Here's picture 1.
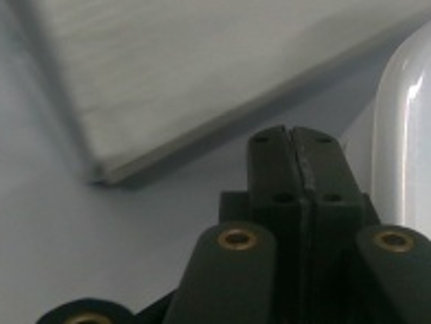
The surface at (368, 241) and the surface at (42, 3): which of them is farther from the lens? The surface at (42, 3)
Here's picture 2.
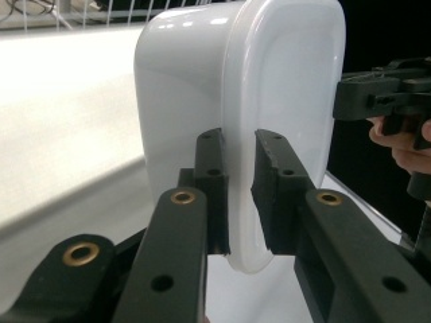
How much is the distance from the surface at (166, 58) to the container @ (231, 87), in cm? 5.0 cm
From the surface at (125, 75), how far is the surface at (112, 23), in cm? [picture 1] 1.8 cm
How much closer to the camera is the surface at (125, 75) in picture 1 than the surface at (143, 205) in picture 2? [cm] 25.2 cm
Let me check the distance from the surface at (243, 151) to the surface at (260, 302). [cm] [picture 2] 31.9 cm
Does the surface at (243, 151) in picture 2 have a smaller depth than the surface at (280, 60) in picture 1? Yes
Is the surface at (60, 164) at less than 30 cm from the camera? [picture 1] Yes
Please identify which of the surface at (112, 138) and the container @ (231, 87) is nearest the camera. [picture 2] The container @ (231, 87)
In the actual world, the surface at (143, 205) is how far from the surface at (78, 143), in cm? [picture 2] 12.4 cm
